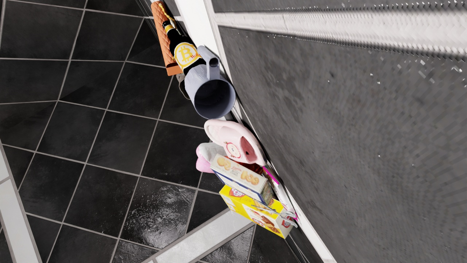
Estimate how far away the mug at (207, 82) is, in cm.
66.8
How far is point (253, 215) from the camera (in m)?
1.012
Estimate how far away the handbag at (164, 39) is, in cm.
92.4
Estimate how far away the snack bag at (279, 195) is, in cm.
83.5
